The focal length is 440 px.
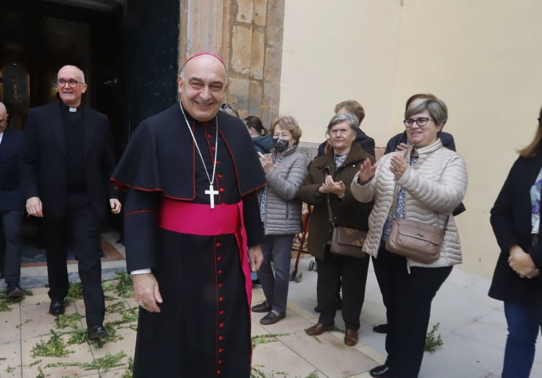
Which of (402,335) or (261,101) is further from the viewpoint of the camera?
(261,101)

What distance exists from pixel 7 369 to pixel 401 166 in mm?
2902

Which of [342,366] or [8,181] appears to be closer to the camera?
[342,366]

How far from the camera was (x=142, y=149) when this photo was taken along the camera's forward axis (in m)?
2.03

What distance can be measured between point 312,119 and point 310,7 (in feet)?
4.60

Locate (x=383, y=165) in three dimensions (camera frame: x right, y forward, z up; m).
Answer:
(0.75, 3.10, 0.15)

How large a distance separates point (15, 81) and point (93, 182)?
20.0 feet

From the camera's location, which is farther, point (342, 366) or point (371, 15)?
point (371, 15)

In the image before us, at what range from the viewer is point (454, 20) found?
621cm

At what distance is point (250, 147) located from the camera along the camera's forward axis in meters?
2.33

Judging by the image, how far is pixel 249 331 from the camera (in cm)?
229

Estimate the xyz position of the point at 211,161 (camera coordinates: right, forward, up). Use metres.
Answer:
(-0.30, 2.14, 0.13)

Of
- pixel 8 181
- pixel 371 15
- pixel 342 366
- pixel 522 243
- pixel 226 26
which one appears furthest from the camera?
pixel 371 15

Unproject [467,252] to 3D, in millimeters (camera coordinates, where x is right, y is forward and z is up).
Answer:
(2502, 5934, -829)

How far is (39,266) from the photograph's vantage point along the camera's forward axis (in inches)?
193

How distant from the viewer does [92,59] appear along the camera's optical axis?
8.58 metres

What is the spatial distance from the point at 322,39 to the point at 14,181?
13.7ft

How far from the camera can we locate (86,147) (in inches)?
133

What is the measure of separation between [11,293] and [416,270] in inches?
143

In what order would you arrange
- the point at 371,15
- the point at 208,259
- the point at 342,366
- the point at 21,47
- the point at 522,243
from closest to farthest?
1. the point at 208,259
2. the point at 522,243
3. the point at 342,366
4. the point at 371,15
5. the point at 21,47

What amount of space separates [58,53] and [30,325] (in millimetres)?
6578

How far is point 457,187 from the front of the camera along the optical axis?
274cm

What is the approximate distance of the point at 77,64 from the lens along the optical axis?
28.3 ft
